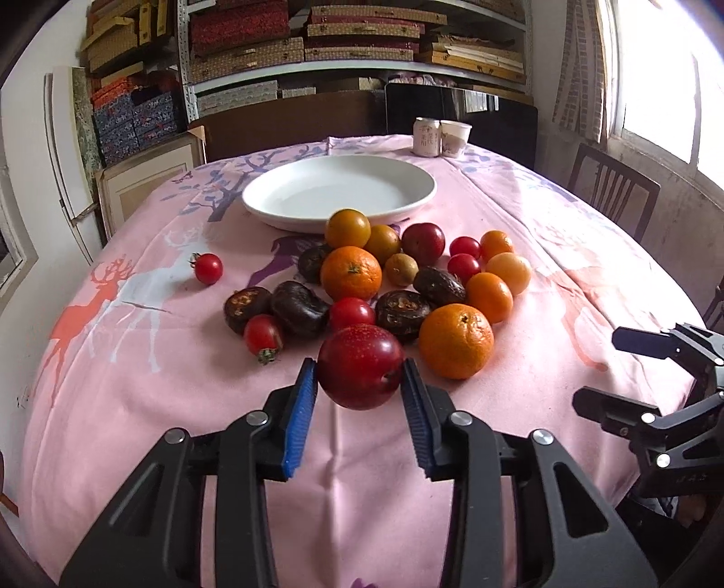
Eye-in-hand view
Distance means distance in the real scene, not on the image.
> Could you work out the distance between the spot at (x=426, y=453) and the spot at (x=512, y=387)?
0.111 meters
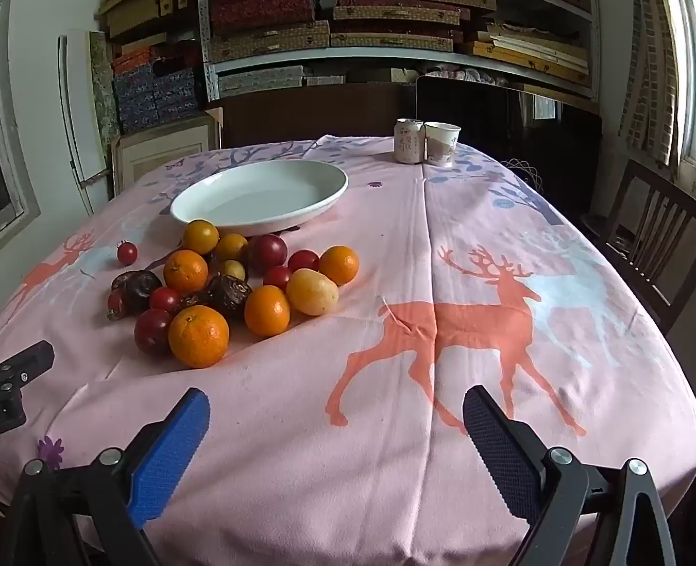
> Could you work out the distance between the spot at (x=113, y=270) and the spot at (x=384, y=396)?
0.371 meters
